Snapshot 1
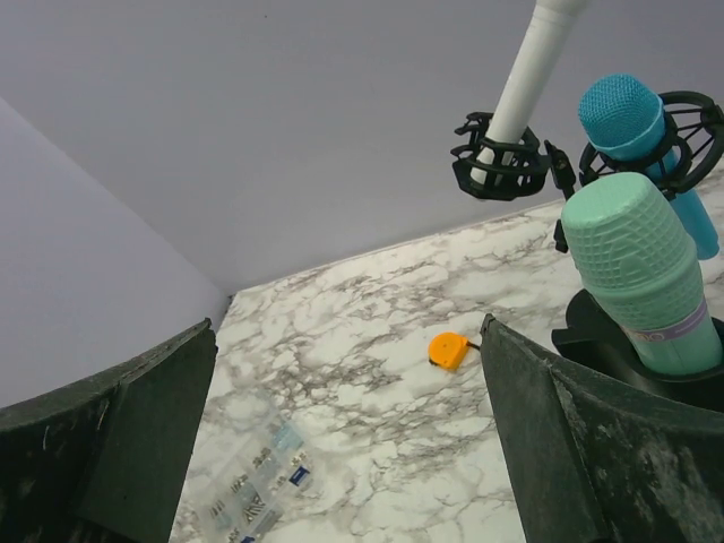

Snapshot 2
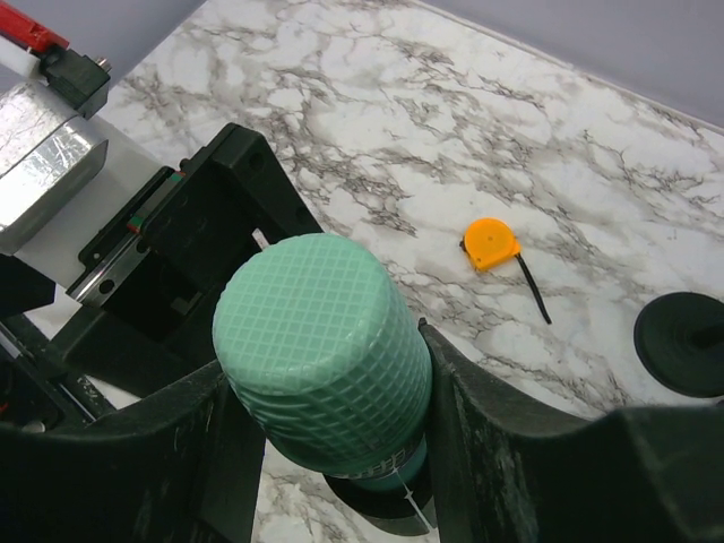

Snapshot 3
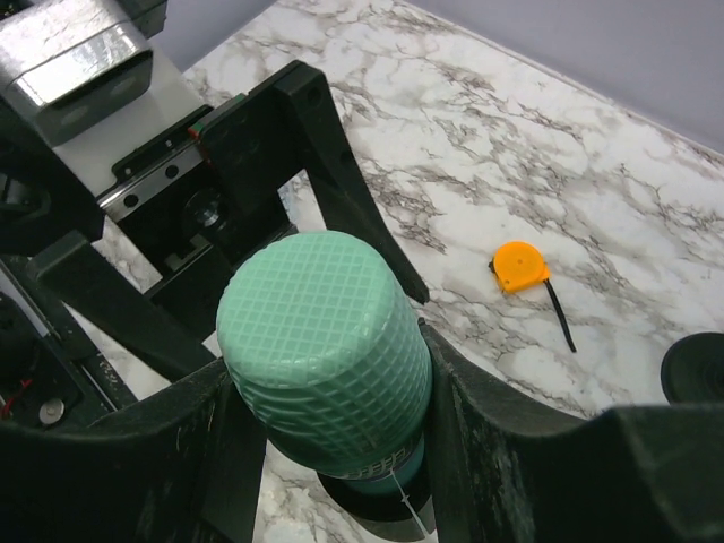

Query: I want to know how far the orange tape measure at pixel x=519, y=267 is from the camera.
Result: Maybe 50.8 cm.
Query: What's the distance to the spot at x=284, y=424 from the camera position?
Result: It's 9.0 cm away.
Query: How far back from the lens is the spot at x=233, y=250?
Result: Somewhere near 23.4 cm.
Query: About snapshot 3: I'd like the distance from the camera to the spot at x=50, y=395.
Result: 52.4 cm.
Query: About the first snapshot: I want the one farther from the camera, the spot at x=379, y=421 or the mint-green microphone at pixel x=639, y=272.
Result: The spot at x=379, y=421 lies farther out.
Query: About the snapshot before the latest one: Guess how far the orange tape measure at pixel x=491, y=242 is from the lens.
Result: Depth: 50.9 cm.
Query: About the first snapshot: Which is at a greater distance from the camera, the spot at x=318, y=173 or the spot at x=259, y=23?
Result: Looks like the spot at x=318, y=173.
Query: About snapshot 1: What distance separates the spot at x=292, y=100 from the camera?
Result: It's roughly 76.9 cm from the lens.
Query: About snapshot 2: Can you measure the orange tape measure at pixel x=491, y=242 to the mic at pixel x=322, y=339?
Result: Around 45.3 cm, point to point.
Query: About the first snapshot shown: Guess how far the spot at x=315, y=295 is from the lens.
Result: Around 99.5 cm.
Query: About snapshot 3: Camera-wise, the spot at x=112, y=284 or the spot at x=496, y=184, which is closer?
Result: The nearer one is the spot at x=112, y=284.
